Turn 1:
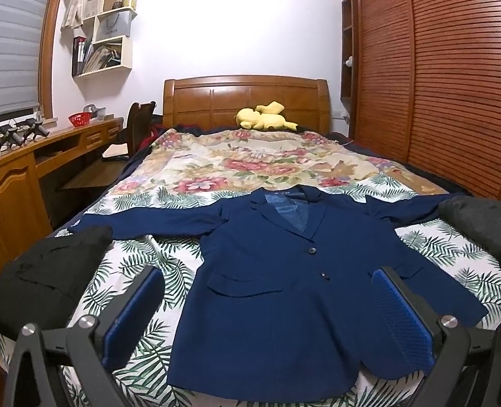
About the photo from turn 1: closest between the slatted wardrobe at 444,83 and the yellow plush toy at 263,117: the slatted wardrobe
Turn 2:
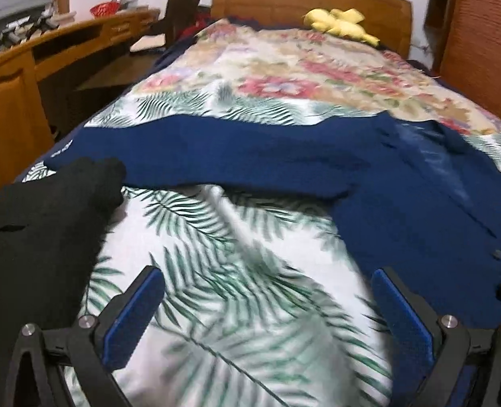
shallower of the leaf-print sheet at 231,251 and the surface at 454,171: the leaf-print sheet at 231,251
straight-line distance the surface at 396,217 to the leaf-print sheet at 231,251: 0.17 m
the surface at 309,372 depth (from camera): 0.13 m
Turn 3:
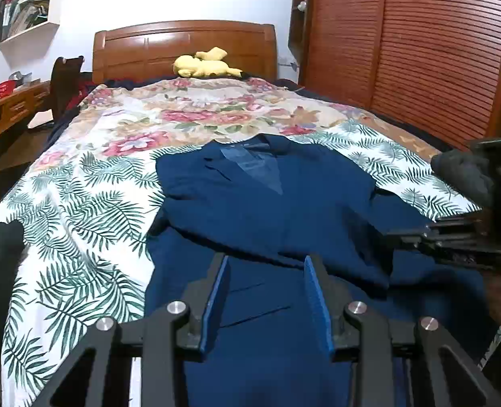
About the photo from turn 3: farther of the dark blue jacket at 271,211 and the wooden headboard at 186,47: the wooden headboard
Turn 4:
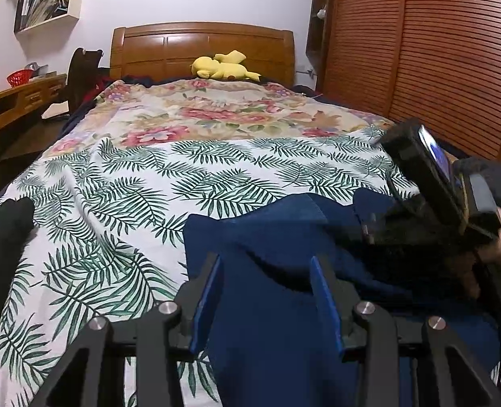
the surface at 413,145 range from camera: 0.14 m
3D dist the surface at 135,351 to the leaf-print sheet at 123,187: 0.40 m
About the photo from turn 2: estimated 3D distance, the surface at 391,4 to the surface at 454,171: 1.72 m
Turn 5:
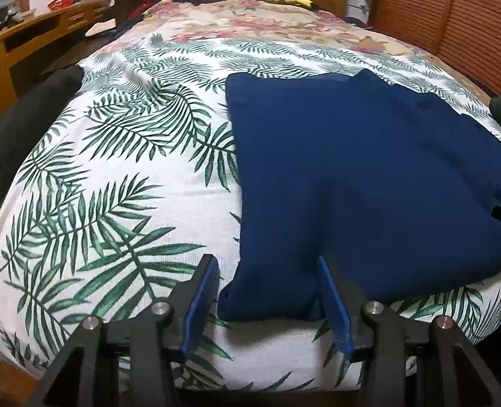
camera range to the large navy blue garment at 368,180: 0.15 m
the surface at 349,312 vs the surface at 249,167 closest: the surface at 349,312
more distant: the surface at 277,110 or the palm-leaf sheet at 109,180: the surface at 277,110
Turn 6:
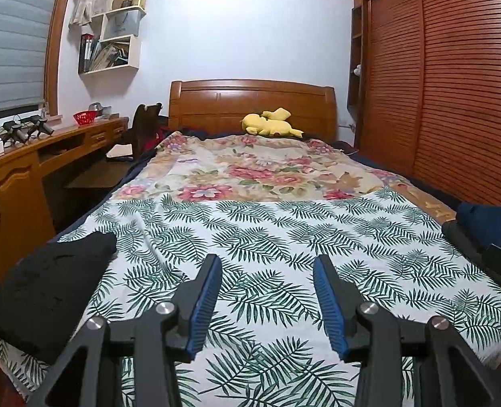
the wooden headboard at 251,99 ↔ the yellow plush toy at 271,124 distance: 0.31 m
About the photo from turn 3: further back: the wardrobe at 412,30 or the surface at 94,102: the surface at 94,102
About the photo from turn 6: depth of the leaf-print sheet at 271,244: 0.63 m
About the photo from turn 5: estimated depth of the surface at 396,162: 0.17 m
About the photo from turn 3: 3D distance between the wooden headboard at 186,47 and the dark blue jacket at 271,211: 1.69 m
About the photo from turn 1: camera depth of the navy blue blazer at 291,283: 0.40 m
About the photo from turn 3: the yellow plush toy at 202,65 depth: 1.48 m
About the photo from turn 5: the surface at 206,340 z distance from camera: 0.11 m
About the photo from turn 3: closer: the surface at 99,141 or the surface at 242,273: the surface at 242,273
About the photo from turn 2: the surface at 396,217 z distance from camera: 0.22 m
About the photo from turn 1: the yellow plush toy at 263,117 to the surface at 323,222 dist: 1.42 m
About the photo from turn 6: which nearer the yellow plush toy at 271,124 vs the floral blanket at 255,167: the floral blanket
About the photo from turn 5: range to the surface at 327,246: 0.13 m
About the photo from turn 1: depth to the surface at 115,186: 0.97 m
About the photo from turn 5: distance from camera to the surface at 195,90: 0.31 m
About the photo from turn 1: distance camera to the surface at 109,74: 1.80 m
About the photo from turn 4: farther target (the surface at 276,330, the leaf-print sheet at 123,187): the leaf-print sheet at 123,187
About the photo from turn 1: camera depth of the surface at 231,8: 1.70 m
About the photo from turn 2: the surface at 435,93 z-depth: 0.69 m
